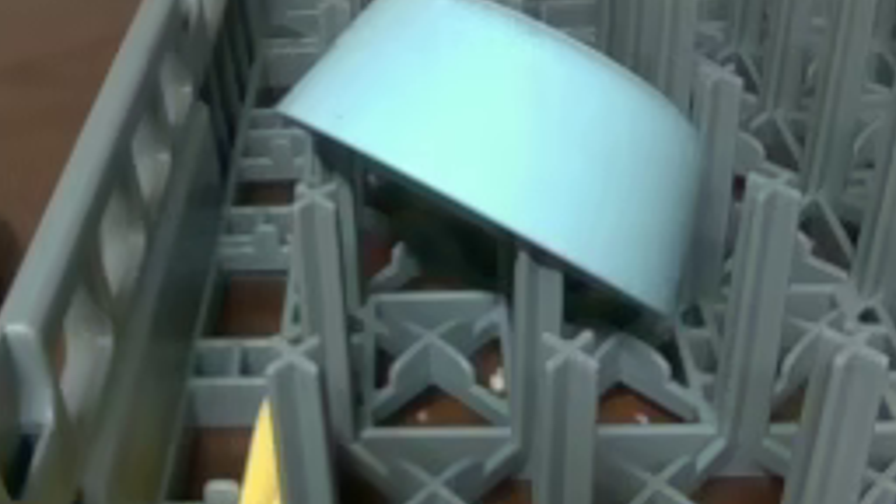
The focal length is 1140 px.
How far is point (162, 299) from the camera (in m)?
0.312
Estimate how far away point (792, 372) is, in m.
0.311
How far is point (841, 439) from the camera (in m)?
0.222
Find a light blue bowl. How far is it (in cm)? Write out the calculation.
Position in the image: (456, 89)
Edge pixels: (343, 32), (692, 218)
Size in the image = sqrt((692 - 343)^2 + (218 - 32)^2) = 395 px
Physical size ≈ 9.8 cm
Depth = focal length * physical size / size in the image = 1140 * 9.8 / 395 = 28.3 cm
